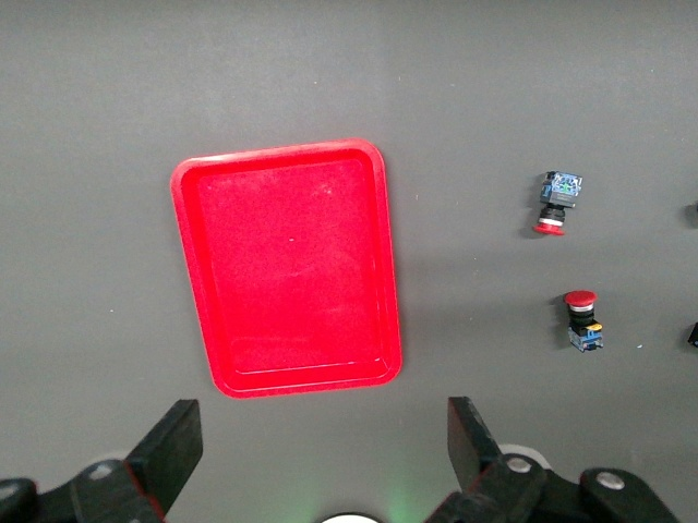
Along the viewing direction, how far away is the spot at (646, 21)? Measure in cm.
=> about 50.0 centimetres
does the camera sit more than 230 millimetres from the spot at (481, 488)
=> no
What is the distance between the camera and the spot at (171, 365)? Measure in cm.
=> about 61.5 centimetres
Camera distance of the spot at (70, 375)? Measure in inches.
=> about 24.4 inches
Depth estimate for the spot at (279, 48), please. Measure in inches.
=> about 20.0 inches
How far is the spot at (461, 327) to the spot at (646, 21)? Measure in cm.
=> about 43.7 centimetres
